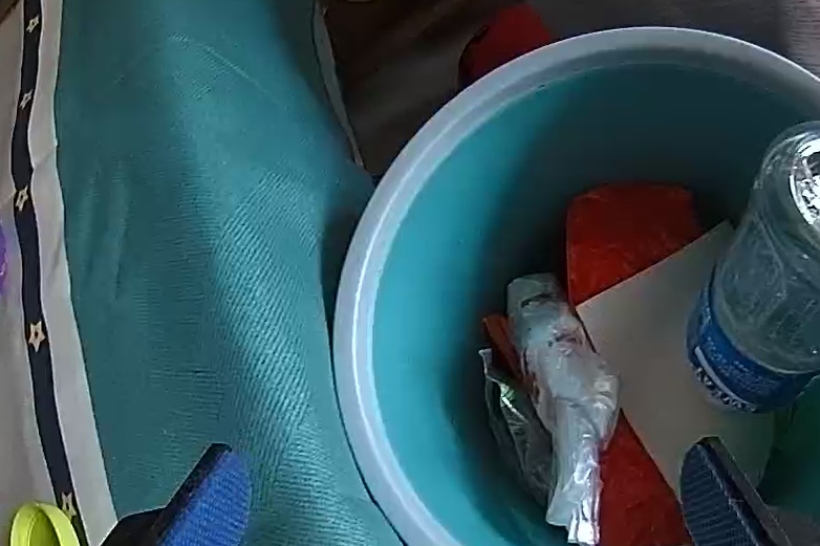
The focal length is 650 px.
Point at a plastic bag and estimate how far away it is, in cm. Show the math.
Pixel: (577, 394)
Edges: (539, 416), (618, 401)
Size in pixels = √((618 − 539)² + (416 − 401)²) = 80 px
Physical size ≈ 3.7 cm
Distance = focal length × physical size / size in pixels = 650 × 3.7 / 80 = 30.1 cm
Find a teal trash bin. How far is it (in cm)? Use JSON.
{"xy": [664, 106], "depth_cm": 27.5}
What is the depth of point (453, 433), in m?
0.310
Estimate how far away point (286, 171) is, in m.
0.291
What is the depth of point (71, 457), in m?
0.241
